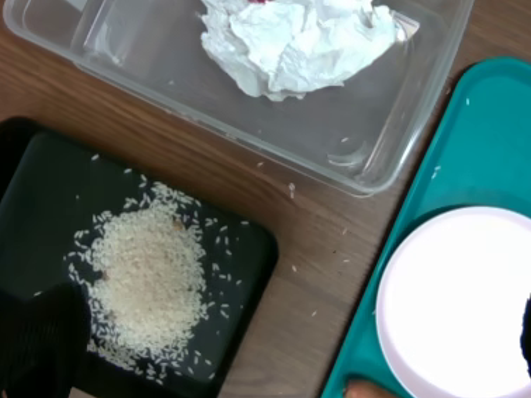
Operator: On a centred gripper, which side is a bumper pad against the white plate at column 482, row 256 least needed, left or right?
Robot: Left.
Operator: Suppose the image were accidentally flipped top-to-bottom. On which side of centre would the white plate at column 482, row 256 then be, right or left?
Robot: Right.
